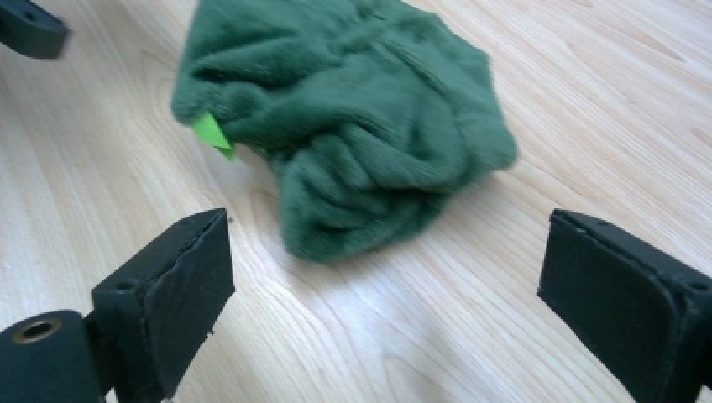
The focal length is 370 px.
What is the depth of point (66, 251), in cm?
16.3
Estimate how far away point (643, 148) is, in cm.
20.6
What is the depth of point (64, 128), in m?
0.196
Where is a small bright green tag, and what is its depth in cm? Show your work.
Pixel: (210, 131)
Edge pixels: (198, 116), (226, 158)
Size in the image = √((226 - 198)² + (158 - 116)²) = 50 px
True size ≈ 2.1 cm
Distance = focal length · true size / size in the image = 370 · 2.1 / 50 = 15.5 cm
